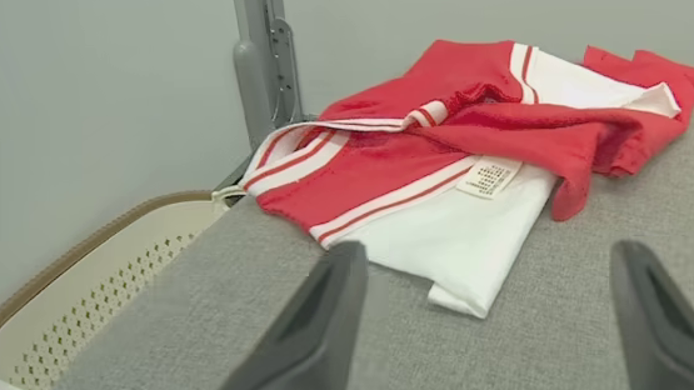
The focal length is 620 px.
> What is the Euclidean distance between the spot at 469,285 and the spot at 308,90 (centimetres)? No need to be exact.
Around 83 cm, point to point.
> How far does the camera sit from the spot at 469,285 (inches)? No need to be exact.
Around 10 in.
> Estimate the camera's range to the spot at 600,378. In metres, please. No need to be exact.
The spot at 600,378 sits about 0.23 m away.
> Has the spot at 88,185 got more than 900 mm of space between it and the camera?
No
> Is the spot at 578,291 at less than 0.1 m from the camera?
No
